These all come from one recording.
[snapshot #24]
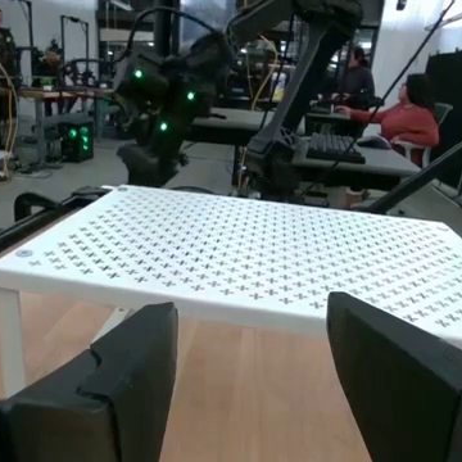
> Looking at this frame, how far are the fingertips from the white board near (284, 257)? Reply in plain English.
About 18.0 cm.
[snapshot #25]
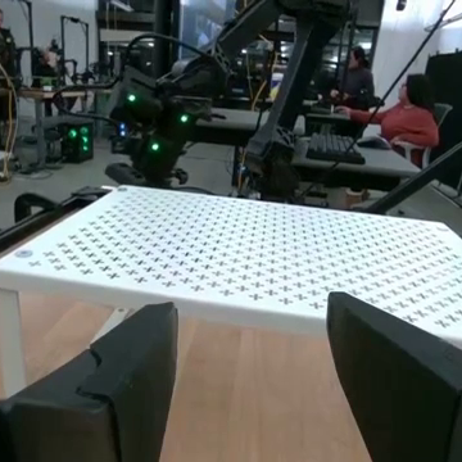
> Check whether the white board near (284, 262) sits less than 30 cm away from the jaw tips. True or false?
True
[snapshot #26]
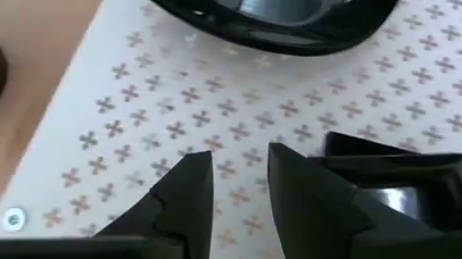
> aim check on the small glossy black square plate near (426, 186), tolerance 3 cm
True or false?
False
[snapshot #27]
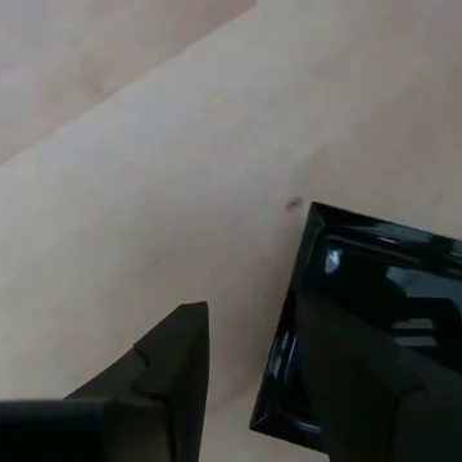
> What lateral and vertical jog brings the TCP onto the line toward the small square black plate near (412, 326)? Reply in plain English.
4.2 cm to the right and 0.3 cm down, roughly.
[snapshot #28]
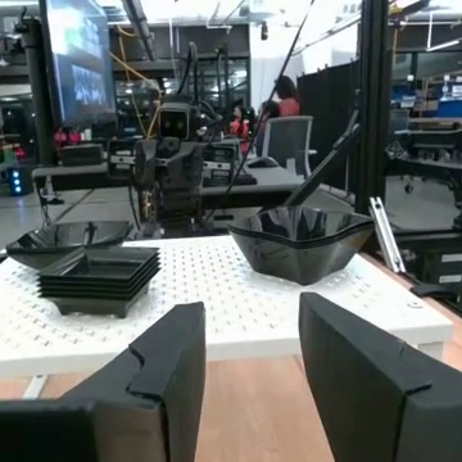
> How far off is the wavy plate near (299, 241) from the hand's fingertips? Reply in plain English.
18.6 cm from the fingertips.
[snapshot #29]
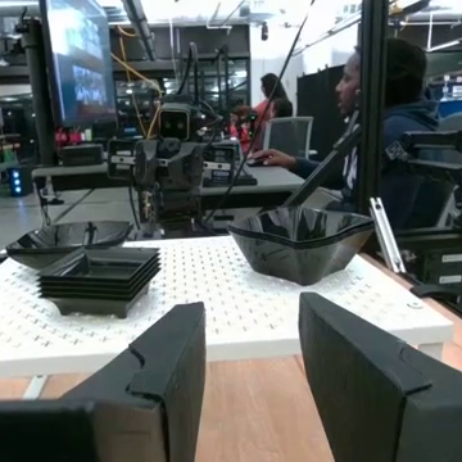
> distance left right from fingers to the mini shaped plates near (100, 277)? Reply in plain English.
7.9 cm to the left to line up with the mini shaped plates near (100, 277).
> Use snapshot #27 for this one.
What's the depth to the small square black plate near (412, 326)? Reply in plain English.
Close to 10.6 cm.
